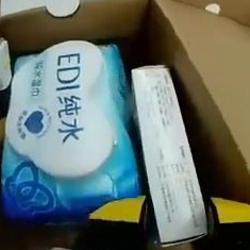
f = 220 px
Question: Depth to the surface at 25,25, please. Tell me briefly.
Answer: The surface at 25,25 appears at a camera distance of 156 millimeters.

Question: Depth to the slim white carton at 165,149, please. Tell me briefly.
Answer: The slim white carton at 165,149 appears at a camera distance of 119 millimeters.

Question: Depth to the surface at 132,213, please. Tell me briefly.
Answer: The surface at 132,213 appears at a camera distance of 93 millimeters.

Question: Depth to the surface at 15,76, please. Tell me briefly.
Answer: The surface at 15,76 appears at a camera distance of 154 millimeters.

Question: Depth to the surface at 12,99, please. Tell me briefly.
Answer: The surface at 12,99 appears at a camera distance of 144 millimeters.

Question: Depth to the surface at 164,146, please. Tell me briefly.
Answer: The surface at 164,146 appears at a camera distance of 120 millimeters.

